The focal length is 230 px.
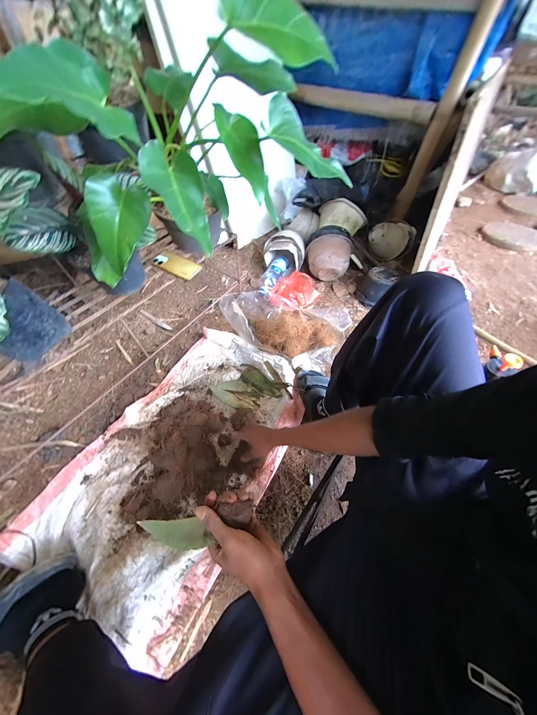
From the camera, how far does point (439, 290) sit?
13.75 inches

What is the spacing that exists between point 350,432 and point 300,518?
0.377 meters

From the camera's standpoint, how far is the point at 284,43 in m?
0.393

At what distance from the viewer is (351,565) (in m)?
0.312

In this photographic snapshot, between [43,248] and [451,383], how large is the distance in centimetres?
83.4

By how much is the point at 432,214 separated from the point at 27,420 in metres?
1.454

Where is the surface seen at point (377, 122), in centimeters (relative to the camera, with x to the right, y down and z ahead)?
(51.9, -111.9, 111.6)

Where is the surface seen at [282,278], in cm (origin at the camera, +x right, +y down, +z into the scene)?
(6.9, -37.9, 111.7)

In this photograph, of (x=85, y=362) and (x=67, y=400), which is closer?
(x=67, y=400)

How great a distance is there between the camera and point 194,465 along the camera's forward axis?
627 millimetres

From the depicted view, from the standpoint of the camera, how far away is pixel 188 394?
82.1cm

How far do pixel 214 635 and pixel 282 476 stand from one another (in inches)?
15.35

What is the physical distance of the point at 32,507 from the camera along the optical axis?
0.630m

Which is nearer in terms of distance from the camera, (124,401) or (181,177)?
(181,177)

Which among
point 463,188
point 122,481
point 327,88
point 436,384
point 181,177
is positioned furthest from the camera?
point 463,188

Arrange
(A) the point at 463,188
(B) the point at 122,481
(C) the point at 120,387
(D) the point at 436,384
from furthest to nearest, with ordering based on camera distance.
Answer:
(A) the point at 463,188 → (C) the point at 120,387 → (B) the point at 122,481 → (D) the point at 436,384

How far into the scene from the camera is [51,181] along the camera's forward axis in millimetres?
545

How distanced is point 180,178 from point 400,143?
4.438ft

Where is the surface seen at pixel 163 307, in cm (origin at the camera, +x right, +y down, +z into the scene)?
(-48.6, -22.9, 108.5)

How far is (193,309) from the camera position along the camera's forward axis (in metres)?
1.078

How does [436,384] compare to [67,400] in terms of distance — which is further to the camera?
[67,400]

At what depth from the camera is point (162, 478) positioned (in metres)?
0.610

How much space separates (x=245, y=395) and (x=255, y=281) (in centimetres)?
62.9
